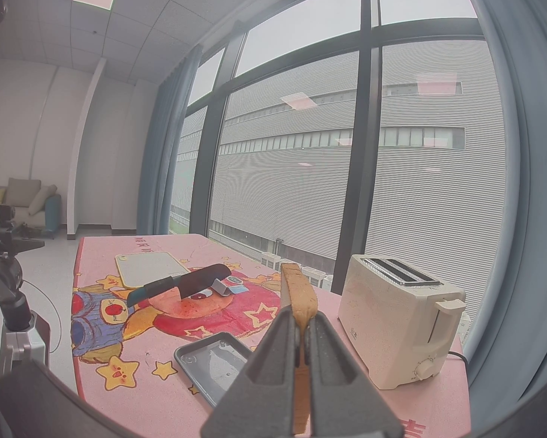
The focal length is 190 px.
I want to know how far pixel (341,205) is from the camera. 38.3 inches
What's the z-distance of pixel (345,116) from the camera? 37.0 inches
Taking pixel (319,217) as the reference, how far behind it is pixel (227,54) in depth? 22.3 inches
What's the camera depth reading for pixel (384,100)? 29.8 inches
